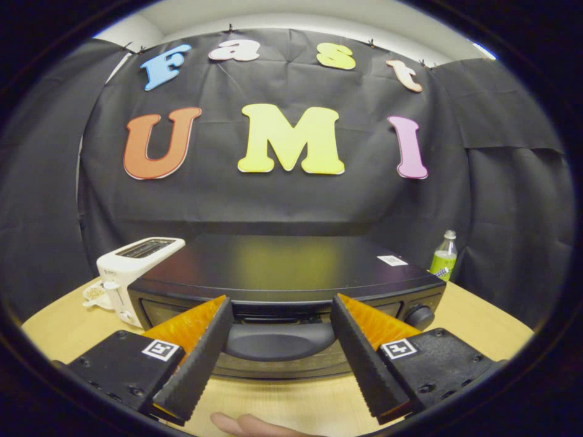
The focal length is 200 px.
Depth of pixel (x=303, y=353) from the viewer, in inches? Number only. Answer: 4.2
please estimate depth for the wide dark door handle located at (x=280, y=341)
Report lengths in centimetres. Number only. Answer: 11.0
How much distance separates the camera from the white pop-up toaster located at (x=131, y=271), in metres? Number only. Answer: 0.227
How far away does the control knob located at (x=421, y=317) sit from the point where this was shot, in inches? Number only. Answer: 5.8
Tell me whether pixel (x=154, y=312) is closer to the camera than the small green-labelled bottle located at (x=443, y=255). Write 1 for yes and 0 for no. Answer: 1
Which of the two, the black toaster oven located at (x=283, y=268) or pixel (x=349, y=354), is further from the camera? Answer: black toaster oven located at (x=283, y=268)
